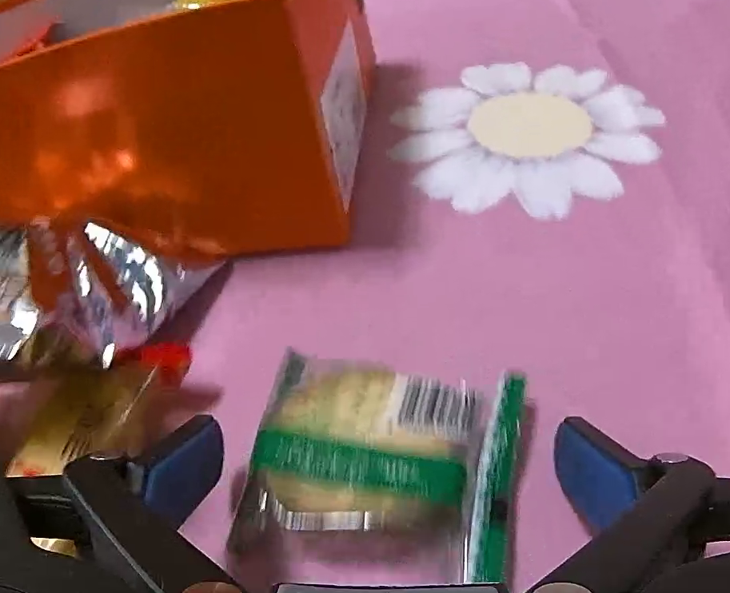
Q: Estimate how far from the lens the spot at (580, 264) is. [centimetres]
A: approx. 20.5 centimetres
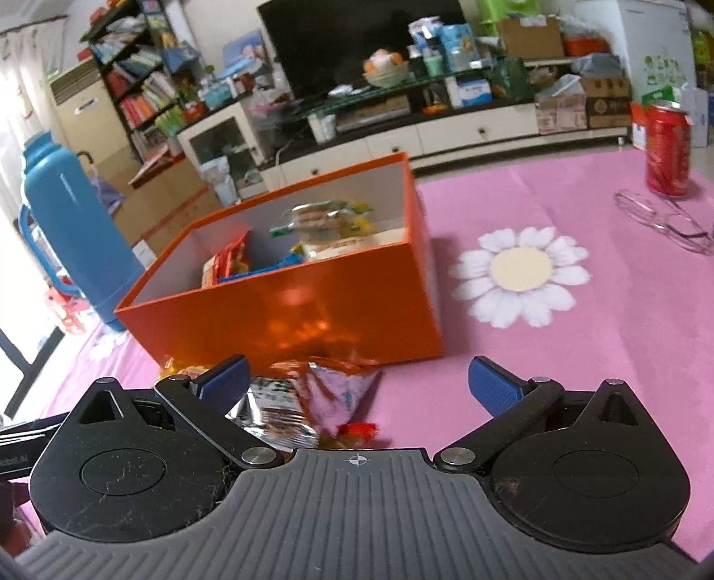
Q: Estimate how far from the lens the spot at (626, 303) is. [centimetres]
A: approx. 20.6 centimetres
